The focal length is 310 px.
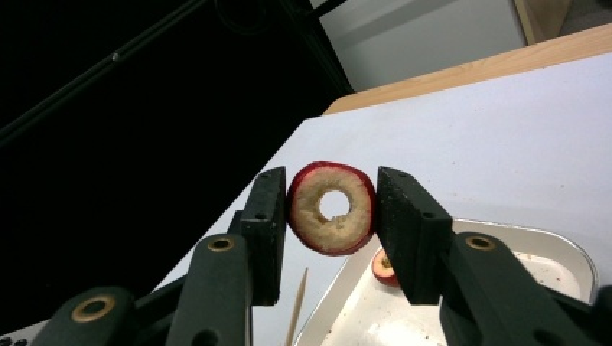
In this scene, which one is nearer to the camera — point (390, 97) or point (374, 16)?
point (390, 97)

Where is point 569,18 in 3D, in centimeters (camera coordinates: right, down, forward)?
(110.9, -65.1, 131.1)

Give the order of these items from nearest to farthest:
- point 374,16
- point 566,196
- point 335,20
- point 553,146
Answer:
point 566,196, point 553,146, point 374,16, point 335,20

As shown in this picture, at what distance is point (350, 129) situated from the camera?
481 mm

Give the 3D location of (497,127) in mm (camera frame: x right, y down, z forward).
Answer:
(179, -42, 292)

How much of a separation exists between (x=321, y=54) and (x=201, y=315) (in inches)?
57.91

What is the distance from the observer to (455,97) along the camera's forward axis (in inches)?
14.60

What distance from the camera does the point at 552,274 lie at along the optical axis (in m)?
0.176

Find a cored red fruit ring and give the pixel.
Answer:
(318,228)

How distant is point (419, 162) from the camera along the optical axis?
0.324 metres

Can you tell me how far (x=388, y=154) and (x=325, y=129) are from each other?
190 mm

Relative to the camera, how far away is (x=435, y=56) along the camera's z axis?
1.514m

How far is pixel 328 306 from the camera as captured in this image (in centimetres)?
24.2

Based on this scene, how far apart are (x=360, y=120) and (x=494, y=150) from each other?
0.233m

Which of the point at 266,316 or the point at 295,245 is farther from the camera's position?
the point at 295,245

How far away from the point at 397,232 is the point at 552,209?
186mm

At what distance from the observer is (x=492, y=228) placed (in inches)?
7.97

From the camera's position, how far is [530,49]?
0.380m
